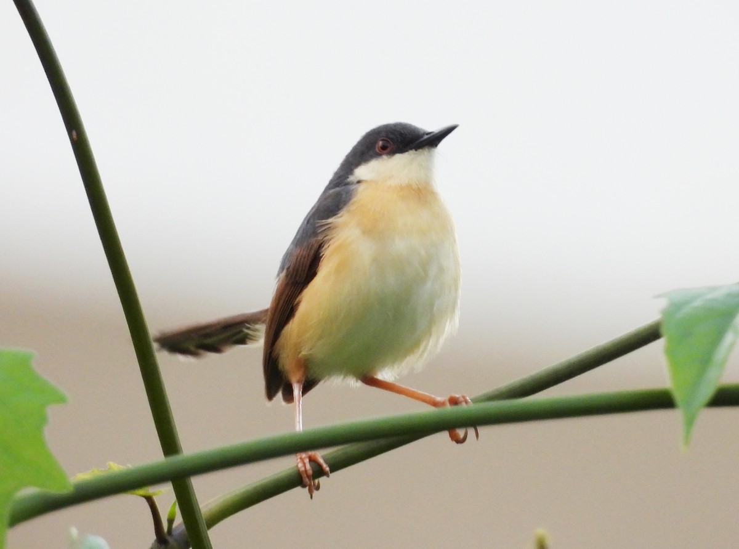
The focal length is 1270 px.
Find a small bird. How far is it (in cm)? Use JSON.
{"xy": [356, 282], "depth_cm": 29.1}
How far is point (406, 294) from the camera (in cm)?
29.2
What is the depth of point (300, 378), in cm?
31.6
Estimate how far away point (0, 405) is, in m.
0.151
